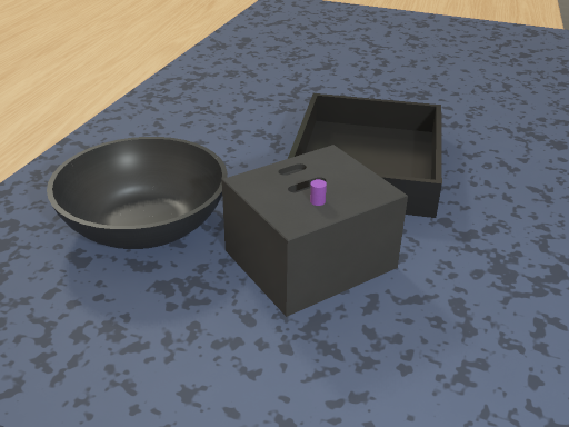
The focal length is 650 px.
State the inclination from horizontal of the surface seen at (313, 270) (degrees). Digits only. 90
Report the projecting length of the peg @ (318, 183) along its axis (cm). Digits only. 1
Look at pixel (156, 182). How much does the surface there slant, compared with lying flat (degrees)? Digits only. 39
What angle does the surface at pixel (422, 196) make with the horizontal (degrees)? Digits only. 90
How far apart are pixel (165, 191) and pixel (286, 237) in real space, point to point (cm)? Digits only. 14
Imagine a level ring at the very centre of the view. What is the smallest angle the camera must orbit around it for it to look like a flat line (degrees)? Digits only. 34
